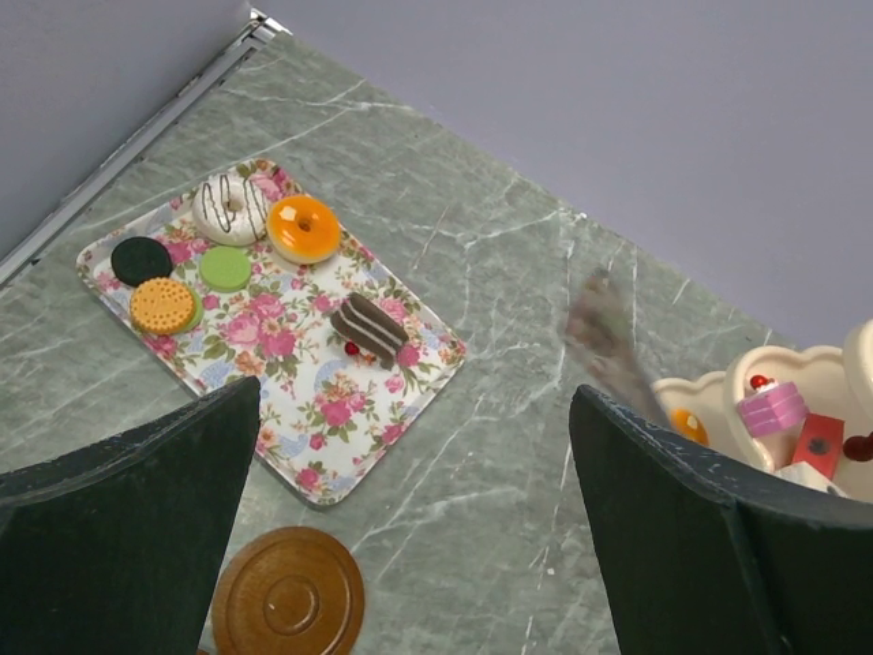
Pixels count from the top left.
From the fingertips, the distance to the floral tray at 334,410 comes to 34 centimetres.
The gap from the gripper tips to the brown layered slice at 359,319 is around 34 centimetres.
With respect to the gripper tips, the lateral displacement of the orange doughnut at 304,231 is 12 centimetres to the left.
